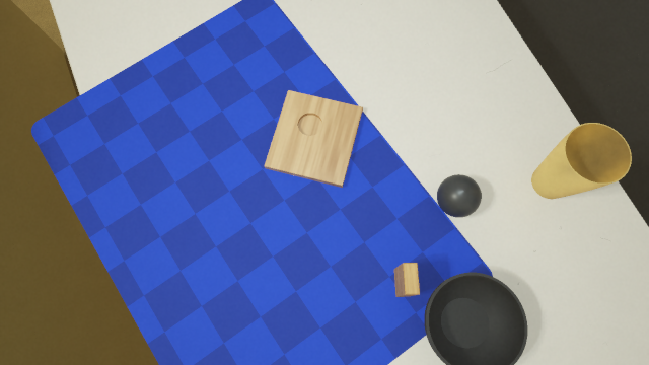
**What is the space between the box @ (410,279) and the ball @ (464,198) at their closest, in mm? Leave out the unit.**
67

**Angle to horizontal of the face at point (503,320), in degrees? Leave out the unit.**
49

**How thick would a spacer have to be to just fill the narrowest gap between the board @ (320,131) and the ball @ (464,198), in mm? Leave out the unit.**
96

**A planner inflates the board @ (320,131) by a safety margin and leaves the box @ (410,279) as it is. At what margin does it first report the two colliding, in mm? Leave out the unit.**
100

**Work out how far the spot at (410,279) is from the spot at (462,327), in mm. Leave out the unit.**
92

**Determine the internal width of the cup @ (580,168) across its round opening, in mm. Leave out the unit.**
55

